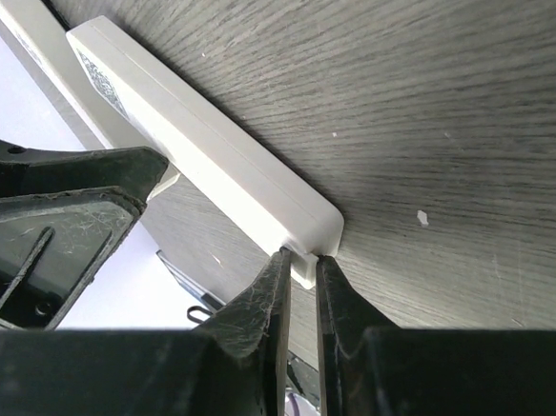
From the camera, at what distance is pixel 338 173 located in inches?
5.08

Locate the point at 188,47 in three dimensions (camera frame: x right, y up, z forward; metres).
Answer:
(-0.033, 0.060, 0.156)

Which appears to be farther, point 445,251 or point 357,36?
point 445,251

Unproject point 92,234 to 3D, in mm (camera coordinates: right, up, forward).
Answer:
(-75, -11, 175)

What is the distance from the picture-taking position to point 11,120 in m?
0.616

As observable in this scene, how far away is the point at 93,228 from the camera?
0.567ft

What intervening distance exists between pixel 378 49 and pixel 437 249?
0.058m

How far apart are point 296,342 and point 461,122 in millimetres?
284

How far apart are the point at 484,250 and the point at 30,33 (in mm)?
273

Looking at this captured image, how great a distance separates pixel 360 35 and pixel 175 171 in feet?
0.656

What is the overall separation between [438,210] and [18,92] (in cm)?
67.5

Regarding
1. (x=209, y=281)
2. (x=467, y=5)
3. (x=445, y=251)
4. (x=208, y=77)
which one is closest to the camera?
(x=467, y=5)

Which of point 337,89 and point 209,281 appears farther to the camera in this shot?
point 209,281

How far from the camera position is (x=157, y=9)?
0.157 m

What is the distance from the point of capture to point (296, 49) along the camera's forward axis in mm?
108

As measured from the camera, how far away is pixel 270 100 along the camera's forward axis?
13.4 centimetres

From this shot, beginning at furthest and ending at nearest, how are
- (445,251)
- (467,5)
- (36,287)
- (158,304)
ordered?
(158,304), (36,287), (445,251), (467,5)

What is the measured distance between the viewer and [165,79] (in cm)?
16.9

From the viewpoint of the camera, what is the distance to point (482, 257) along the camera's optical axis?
100 mm

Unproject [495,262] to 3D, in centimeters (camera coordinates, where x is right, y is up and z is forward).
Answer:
(5.4, -1.3, 9.8)

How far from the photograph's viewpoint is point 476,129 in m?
0.079

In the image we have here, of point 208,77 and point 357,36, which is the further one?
point 208,77

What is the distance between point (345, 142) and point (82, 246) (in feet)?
0.403
